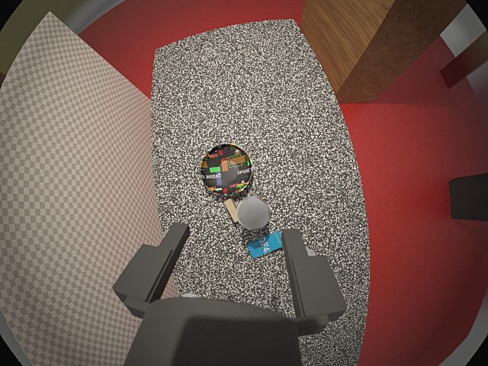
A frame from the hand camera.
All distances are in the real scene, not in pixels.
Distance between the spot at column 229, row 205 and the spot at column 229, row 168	10.1 centimeters
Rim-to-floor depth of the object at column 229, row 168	3.3 centimeters
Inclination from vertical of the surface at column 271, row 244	90 degrees
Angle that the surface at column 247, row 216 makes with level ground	0 degrees
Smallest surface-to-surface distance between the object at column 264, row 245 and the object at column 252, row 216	4.1 centimeters
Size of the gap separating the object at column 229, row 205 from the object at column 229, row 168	0.7 centimeters
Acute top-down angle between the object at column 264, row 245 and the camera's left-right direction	24 degrees
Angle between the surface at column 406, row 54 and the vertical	0 degrees
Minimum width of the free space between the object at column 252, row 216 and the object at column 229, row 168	2.3 centimeters
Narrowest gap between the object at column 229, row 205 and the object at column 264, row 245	6.6 centimeters
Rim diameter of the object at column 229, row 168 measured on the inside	12.8 centimeters
